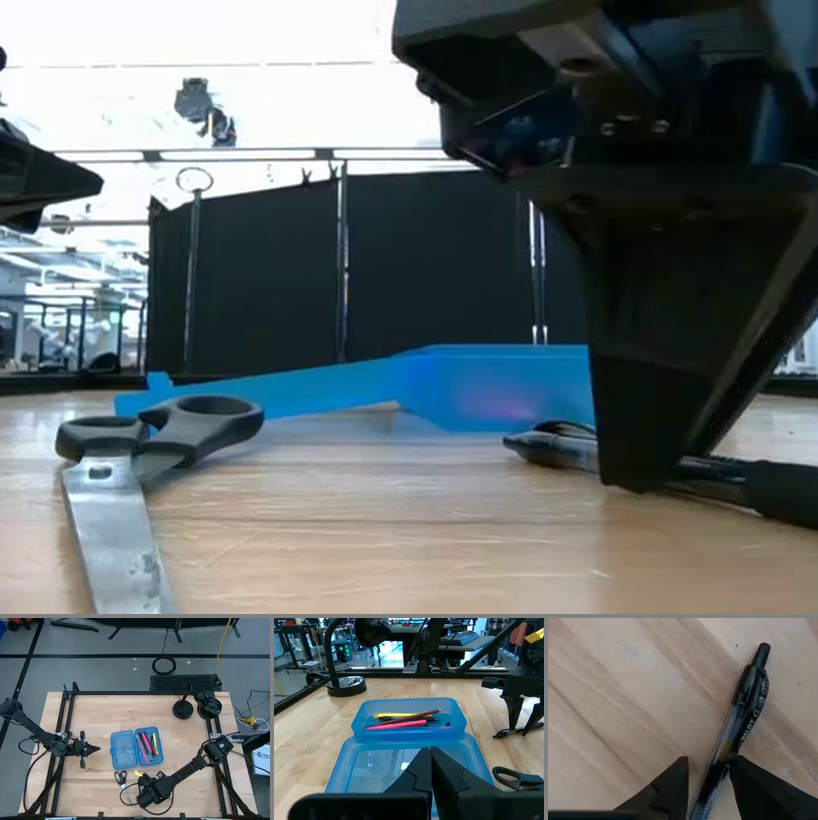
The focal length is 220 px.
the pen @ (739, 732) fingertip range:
0.021 m
